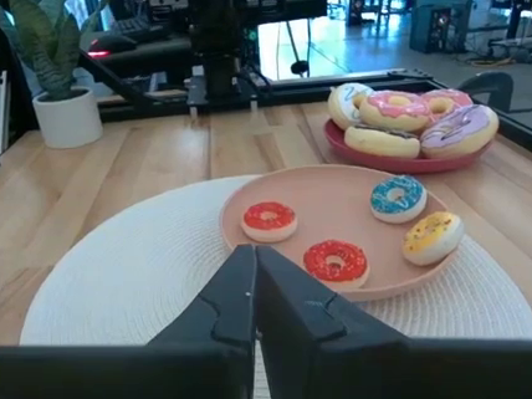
1. The blue donut at (387, 205) sits on which side of the fingers, left or right? Format: JSON
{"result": "right"}
2. Side of the salmon-pink plate at (326, 190) with respect to the end effector: left or right? Format: JSON
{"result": "right"}
3. Advance the TCP 48 cm along its approach direction: would it remain short of the blue donut at (387, 205)? Format: JSON
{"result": false}
4. How far to the left or right of where the gripper is pointing is the yellow donut at (434, 236)? Report lengths in centimeters. Format: JSON Use signs: + is right.
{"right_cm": 14}
